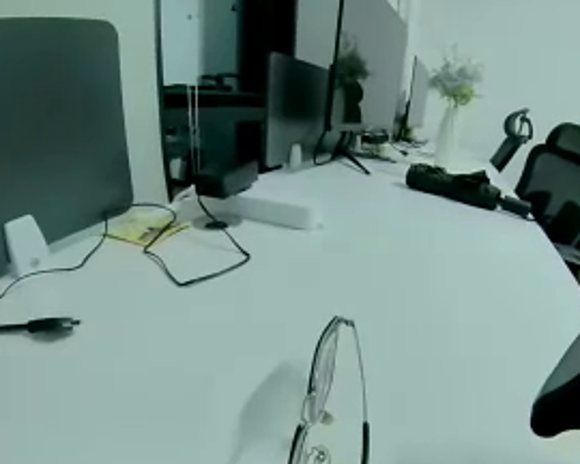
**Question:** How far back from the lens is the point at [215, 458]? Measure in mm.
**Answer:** About 137 mm.

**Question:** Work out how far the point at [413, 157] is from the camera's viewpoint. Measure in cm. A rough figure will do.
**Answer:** About 137 cm.

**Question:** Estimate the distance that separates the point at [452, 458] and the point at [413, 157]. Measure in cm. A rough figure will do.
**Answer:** About 138 cm.

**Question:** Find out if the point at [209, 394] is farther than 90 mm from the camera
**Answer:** Yes.

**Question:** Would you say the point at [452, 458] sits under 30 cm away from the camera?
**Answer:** Yes.

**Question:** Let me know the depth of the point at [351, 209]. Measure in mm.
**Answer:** About 553 mm.

